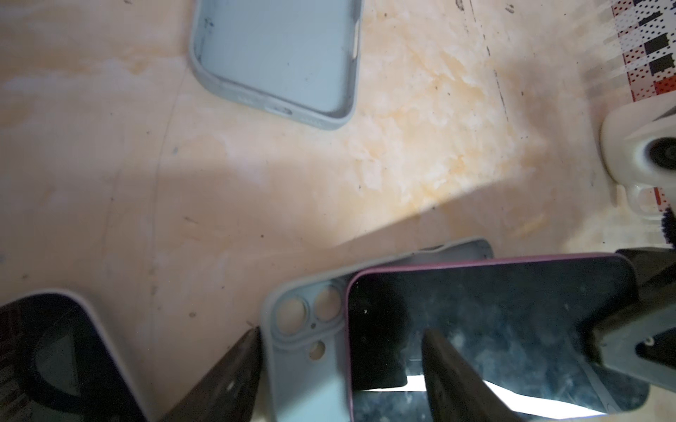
> quick check: the grey-blue soft phone case located at 304,365 left or right of the tool tip
[1] right [2] left
2
> In the wrist-mounted camera's picture, how far above or below the tool's aim does the grey-blue soft phone case located at 304,365 appear?
Down by 1.7 centimetres.
